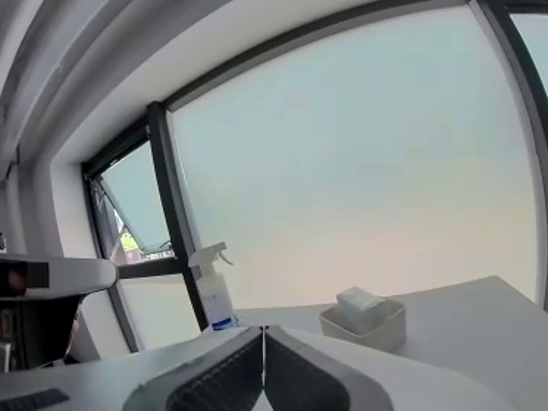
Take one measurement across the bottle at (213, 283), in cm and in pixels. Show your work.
Real size: about 17.6 cm
Edges: (205, 249), (224, 328)
Size in the image = sqrt((224 - 205)^2 + (328 - 249)^2) = 81 px
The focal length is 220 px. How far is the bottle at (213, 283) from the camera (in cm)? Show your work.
Depth = focal length * real size / size in the image = 220 * 17.6 / 81 = 47.8 cm
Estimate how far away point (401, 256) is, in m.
0.793
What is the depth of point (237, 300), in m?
1.130
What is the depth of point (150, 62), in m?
0.737
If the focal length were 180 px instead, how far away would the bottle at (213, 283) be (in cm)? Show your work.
Depth = focal length * real size / size in the image = 180 * 17.6 / 81 = 39.1 cm
